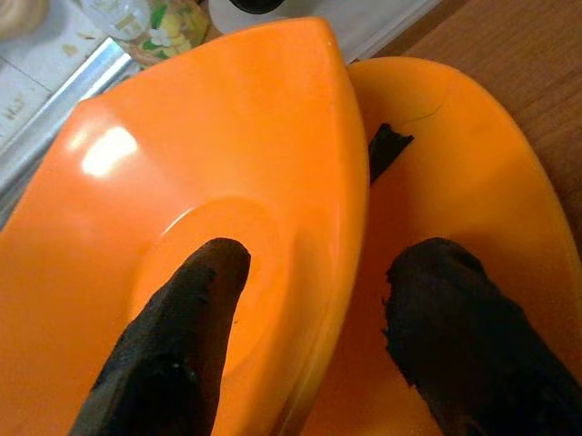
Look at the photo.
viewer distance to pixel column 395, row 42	7.2 inches.
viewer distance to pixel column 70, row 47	17.5 inches.
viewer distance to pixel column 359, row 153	3.4 inches.
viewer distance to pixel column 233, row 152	6.9 inches.
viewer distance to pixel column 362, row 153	3.5 inches.
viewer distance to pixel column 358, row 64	6.8 inches.
